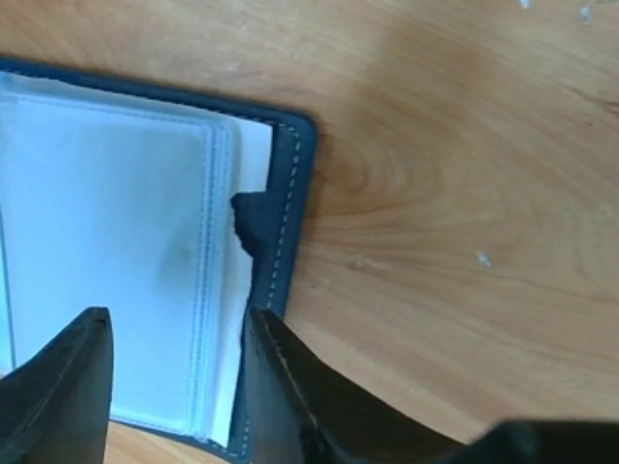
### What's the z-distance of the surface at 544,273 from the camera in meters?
0.152

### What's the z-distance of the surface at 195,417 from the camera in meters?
0.180

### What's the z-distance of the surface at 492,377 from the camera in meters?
0.166

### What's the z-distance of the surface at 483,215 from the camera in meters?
0.149

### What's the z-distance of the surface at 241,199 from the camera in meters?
0.152

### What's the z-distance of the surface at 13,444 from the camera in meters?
0.069

